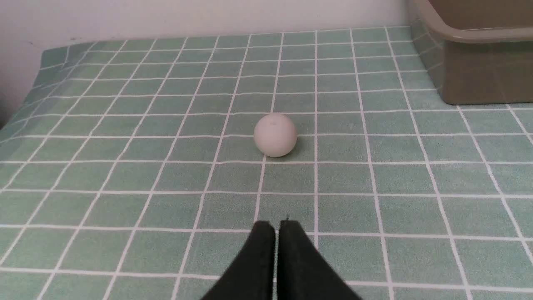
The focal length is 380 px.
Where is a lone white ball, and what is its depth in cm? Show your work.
Location: (275, 136)
Edge pixels: (265, 115), (285, 155)
Size in pixels = √((285 - 265)² + (155 - 115)²) = 45 px
True size ≈ 4.8 cm
Depth = focal length × true size / size in pixels = 380 × 4.8 / 45 = 40.5 cm
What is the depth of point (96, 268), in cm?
34.5
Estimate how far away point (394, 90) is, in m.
0.505
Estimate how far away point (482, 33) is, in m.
0.380
